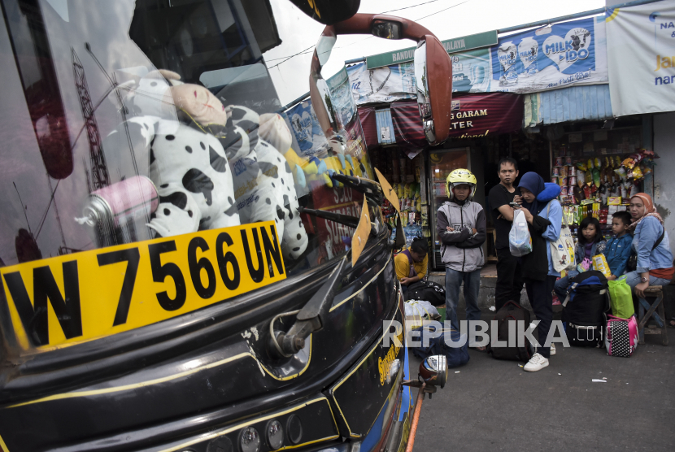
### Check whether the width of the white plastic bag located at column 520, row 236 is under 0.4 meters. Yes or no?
yes

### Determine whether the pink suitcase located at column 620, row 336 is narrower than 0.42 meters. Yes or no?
yes

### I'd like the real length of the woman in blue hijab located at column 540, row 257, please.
1.62 meters

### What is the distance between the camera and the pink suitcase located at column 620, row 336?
4.98 meters

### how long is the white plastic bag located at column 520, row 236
0.36 meters

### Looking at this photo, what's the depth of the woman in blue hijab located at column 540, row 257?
4.75 meters

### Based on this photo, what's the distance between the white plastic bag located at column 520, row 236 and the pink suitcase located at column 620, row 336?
1.35 meters

